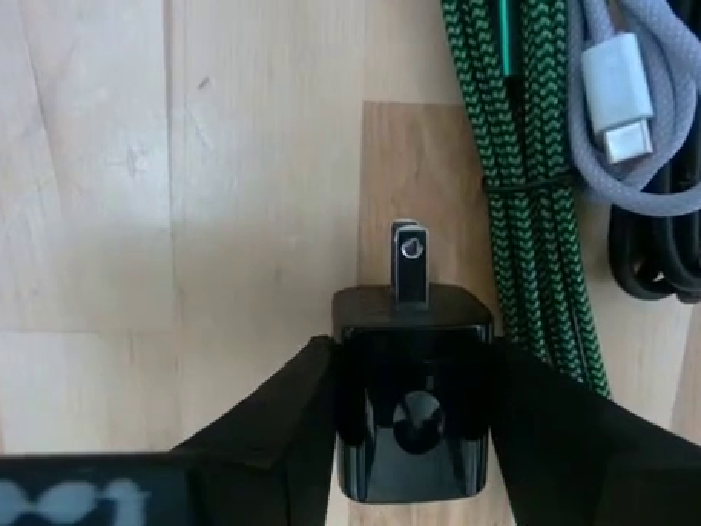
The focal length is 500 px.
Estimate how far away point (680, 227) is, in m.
0.10
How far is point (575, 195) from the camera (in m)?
0.12
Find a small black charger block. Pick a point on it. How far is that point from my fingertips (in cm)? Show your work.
Where the fingertips would meet: pixel (417, 363), depth ≈ 11.0 cm
Small black charger block: pixel (414, 325), depth ≈ 9.4 cm
Forward = object depth − fingertip depth = 9.4 − 11.0 = -1.6 cm
Right of the fingertips ≈ -0.2 cm
Down from the fingertips ≈ -1.0 cm
Total distance = √(forward² + right² + down²) = √((-1.6)² + (-0.2)² + (-1.0)²) = 1.9 cm
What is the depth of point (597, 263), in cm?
12.6
